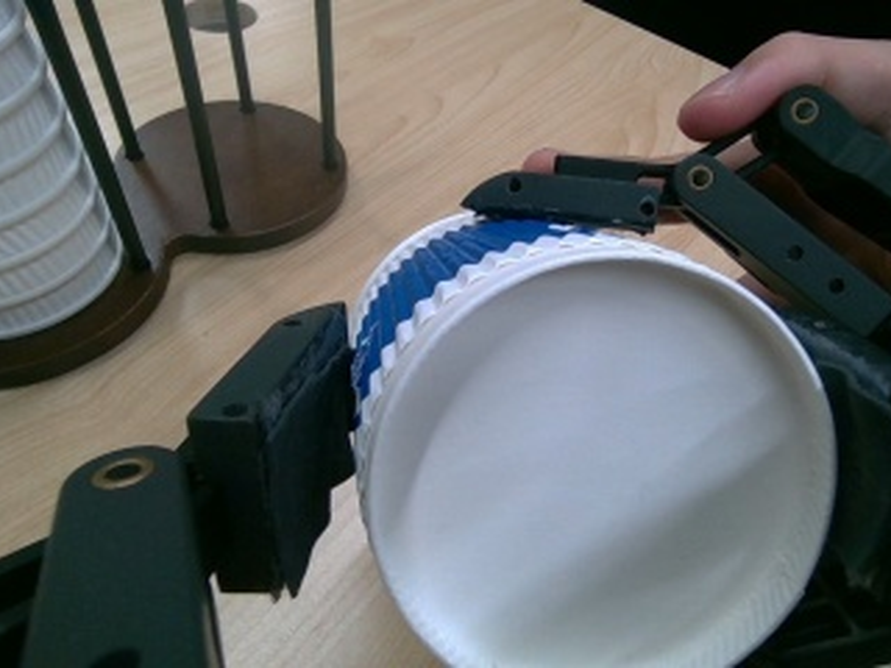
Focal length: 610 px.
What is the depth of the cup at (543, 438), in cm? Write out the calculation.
Physical size: about 6.1 cm
Edges: (355, 438), (831, 438)
Apparent size = 831 - 355 = 476 px
Distance = focal length * physical size / apparent size = 610 * 6.1 / 476 = 7.8 cm
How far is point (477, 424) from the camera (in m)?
0.077
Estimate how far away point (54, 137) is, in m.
0.193
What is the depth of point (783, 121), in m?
0.115
